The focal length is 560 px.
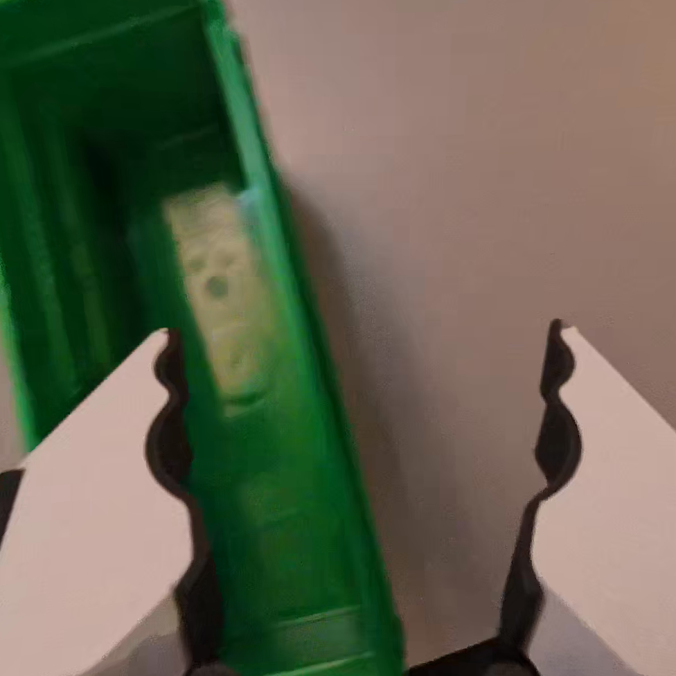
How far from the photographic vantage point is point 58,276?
0.799 ft

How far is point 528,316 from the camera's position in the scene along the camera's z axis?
1.094 ft

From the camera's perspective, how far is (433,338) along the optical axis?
13.31 inches

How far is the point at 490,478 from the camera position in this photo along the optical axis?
1.053ft

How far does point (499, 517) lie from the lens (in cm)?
31.7

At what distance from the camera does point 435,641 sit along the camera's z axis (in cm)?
31.0

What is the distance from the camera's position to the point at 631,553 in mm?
69

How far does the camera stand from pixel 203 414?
1.051ft

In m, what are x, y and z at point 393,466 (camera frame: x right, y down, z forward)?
(0.035, 0.080, 0.329)

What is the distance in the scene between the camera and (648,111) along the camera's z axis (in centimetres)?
34.4
